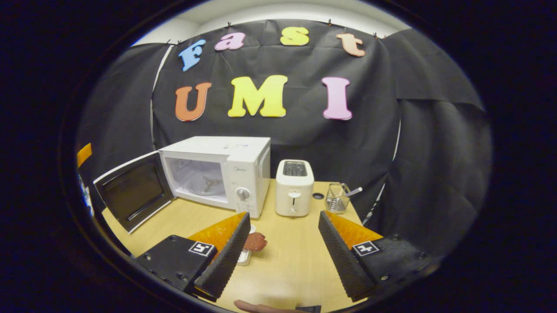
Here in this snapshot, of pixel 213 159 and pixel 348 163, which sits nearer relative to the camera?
pixel 213 159

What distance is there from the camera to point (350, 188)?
851 millimetres

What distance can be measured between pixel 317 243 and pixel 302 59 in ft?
3.42

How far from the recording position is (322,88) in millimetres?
689

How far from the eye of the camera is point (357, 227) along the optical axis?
100 millimetres

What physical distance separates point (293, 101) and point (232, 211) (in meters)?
0.71

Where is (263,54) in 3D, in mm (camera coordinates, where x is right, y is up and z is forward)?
(-112, 770, 659)

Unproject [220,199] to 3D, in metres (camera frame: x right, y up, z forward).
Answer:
(-0.229, -0.174, 0.484)

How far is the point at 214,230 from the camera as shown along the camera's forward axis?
98 millimetres

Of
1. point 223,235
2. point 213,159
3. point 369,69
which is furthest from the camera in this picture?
point 369,69

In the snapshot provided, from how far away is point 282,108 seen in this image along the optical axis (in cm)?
76.1

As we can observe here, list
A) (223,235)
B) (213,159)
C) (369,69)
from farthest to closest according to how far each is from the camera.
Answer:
(369,69) → (213,159) → (223,235)

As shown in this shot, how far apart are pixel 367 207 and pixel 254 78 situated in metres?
1.31

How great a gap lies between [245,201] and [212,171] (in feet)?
1.22

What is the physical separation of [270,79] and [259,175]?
662 mm

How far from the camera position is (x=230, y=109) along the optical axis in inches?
30.58

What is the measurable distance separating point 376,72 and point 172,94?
4.715 ft

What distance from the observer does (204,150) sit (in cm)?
44.4

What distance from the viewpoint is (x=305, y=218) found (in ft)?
1.56

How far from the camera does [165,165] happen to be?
1.401 ft

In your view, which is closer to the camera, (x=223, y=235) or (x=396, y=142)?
(x=223, y=235)

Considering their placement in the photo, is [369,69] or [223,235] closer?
[223,235]

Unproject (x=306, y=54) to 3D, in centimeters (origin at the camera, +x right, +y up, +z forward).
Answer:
(16.2, 74.6, 63.1)
